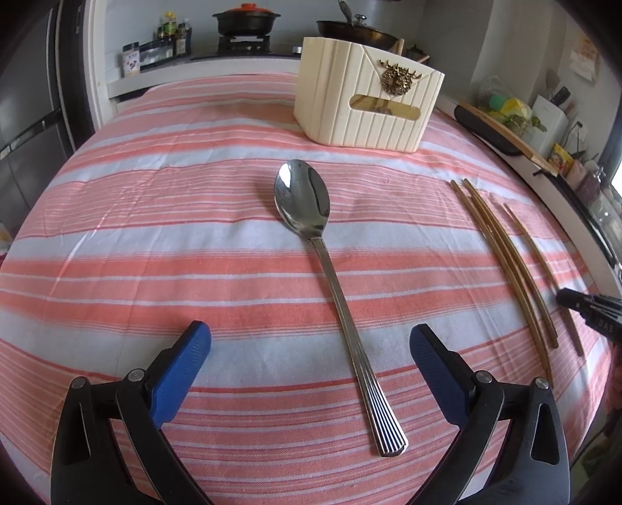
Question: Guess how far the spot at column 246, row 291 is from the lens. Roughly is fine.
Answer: Somewhere near 13 centimeters.

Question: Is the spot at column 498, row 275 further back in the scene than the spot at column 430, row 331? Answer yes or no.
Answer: yes

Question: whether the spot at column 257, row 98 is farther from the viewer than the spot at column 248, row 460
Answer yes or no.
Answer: yes

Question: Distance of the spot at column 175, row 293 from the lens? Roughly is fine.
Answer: I'd say 12 centimeters.

